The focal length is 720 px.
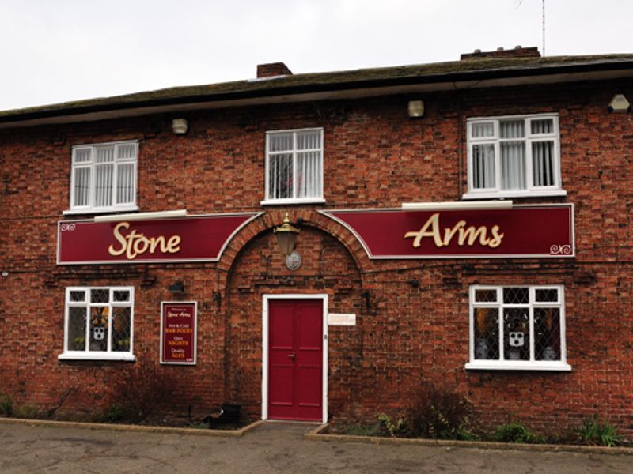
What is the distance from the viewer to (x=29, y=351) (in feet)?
47.1

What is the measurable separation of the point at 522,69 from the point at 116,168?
26.0ft

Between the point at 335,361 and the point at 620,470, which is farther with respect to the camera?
the point at 335,361

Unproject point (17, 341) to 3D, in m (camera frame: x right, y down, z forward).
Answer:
(-6.04, 2.12, 14.48)

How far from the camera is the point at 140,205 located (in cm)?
1401

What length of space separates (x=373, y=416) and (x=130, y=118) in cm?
746

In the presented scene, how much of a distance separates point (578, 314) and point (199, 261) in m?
6.77

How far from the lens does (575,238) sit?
465 inches

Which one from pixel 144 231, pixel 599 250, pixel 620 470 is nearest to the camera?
pixel 620 470

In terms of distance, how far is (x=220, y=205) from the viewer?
1352 cm

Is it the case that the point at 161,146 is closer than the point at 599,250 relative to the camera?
No

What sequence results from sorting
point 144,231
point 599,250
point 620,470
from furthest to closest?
1. point 144,231
2. point 599,250
3. point 620,470

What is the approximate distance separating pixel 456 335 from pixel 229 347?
13.7ft

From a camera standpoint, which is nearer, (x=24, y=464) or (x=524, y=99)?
(x=24, y=464)

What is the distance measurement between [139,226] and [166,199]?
2.48 ft

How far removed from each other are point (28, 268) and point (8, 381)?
7.57 feet

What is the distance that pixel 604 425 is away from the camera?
441 inches

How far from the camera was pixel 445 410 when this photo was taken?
37.5ft

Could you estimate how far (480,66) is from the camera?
43.3ft

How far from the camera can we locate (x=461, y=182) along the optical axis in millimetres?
12375

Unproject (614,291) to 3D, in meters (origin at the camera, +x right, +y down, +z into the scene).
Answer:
(4.82, 0.88, 11.59)

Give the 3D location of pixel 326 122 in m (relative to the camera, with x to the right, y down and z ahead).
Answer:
(0.18, -2.10, 13.16)

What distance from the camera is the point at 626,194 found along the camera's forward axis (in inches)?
463
